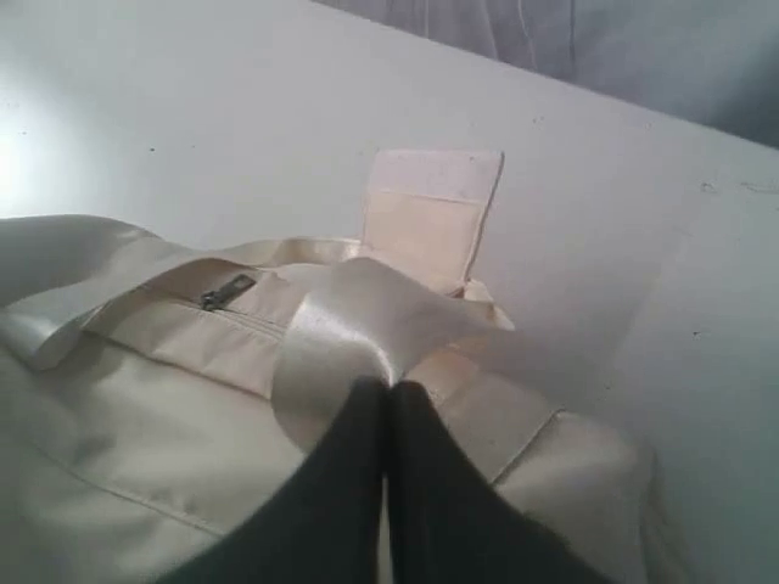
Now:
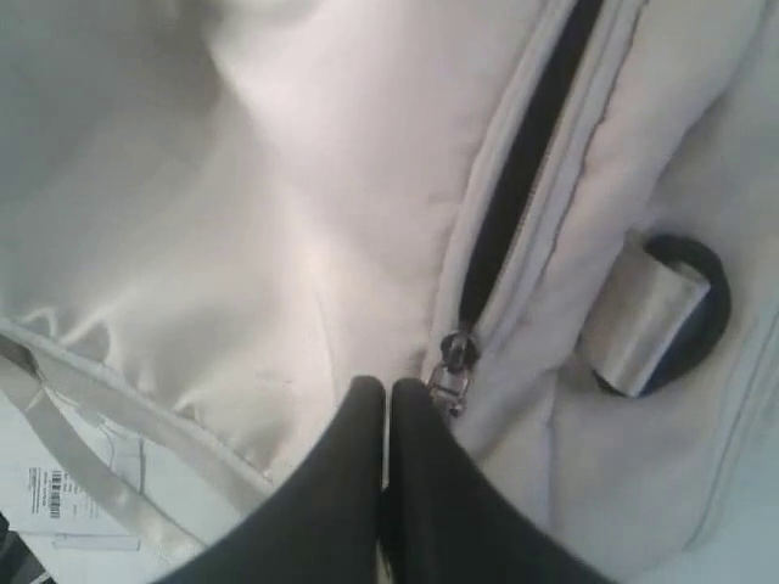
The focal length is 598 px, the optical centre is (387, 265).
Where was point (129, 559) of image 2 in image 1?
out of view
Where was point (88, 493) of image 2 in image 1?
out of view
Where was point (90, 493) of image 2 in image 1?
out of view
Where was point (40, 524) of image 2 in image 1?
out of view
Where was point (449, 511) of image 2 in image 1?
on the gripper
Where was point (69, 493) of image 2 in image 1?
out of view
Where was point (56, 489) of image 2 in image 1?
out of view
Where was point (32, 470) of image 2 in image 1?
out of view
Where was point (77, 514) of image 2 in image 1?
out of view
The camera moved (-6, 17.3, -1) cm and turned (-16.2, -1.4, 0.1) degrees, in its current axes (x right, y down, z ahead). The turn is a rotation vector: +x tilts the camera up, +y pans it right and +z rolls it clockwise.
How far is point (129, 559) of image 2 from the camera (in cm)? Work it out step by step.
Same point in image 1: out of view, so can't triangulate
Depth by eye ≈ 39.1 cm
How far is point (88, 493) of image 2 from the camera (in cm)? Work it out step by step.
Same point in image 1: out of view, so can't triangulate
Depth by eye ≈ 39.4 cm
